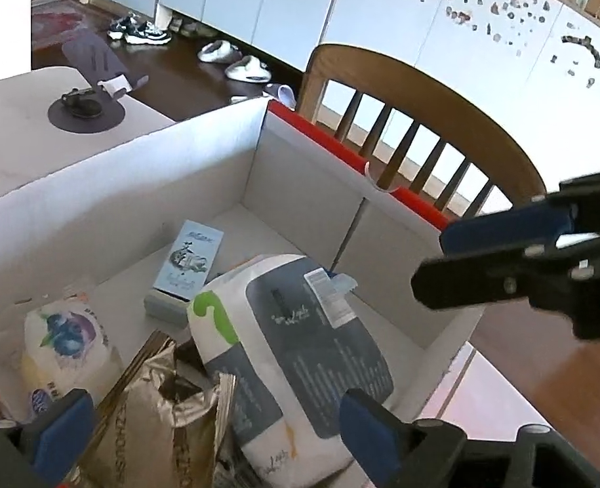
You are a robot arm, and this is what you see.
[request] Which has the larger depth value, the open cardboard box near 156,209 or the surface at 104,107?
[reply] surface at 104,107
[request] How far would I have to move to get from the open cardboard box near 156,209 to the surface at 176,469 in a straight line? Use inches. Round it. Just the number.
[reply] 7
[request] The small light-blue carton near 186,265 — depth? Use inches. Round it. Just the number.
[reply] 12
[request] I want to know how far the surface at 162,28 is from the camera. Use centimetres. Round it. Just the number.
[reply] 244
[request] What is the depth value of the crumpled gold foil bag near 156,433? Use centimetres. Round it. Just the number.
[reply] 19
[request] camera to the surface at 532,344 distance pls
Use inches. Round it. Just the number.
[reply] 64
